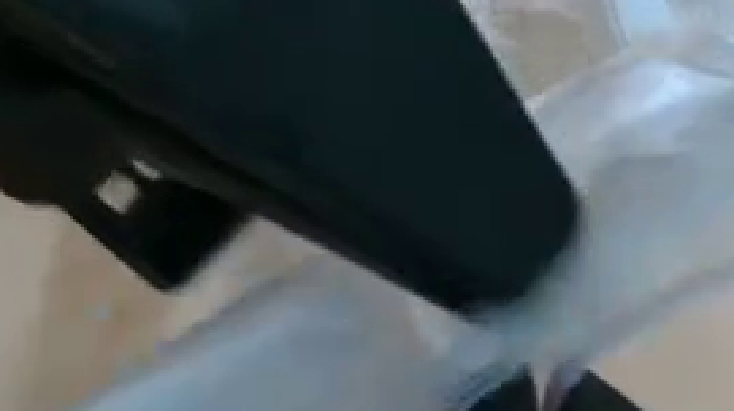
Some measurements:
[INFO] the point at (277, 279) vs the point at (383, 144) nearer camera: The point at (383, 144).
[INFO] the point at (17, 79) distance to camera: 10.4 cm.
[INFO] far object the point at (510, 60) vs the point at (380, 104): The point at (510, 60).
